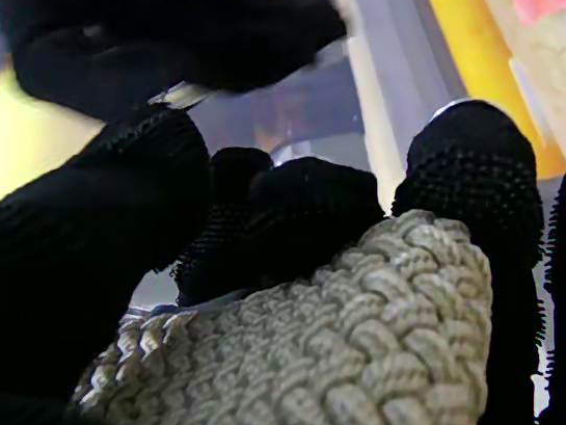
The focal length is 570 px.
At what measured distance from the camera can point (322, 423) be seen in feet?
0.208

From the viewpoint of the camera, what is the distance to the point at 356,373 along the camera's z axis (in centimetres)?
6.5

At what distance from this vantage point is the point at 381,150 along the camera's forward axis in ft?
1.829

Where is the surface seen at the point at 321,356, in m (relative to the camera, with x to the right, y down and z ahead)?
(0.005, 0.017, 0.067)

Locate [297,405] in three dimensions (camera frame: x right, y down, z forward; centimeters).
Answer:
(0.2, 2.2, 6.5)

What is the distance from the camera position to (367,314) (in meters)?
0.069

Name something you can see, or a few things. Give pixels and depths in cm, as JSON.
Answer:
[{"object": "roll", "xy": [328, 355], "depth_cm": 6.7}]

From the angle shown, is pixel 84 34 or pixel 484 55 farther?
pixel 484 55

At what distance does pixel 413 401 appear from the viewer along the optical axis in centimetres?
6.2

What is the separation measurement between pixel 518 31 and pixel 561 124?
0.117 m

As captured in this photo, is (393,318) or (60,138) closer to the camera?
(393,318)

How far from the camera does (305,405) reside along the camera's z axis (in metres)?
0.065

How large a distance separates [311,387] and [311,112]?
0.553 metres

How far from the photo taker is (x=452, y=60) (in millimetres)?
607

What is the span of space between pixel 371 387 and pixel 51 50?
0.467ft

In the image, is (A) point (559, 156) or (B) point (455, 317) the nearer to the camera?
(B) point (455, 317)

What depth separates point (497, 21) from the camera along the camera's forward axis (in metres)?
0.614

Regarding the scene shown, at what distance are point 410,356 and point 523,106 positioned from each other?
1.824 feet
